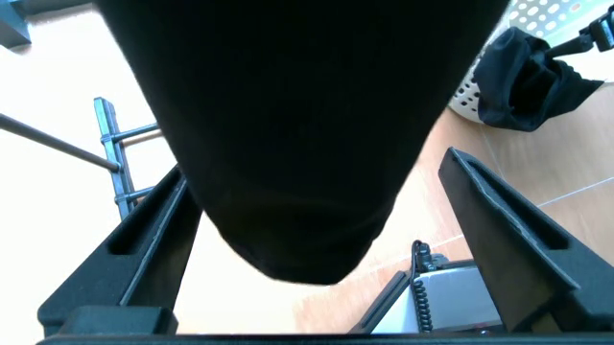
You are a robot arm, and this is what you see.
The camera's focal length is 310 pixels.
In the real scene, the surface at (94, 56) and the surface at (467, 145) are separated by 46.5 inches, point to point.
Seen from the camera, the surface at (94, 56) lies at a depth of 37.1 inches.
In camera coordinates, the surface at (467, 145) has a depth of 38.2 inches.
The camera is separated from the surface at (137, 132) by 35.1 inches.
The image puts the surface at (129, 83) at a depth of 36.6 inches.
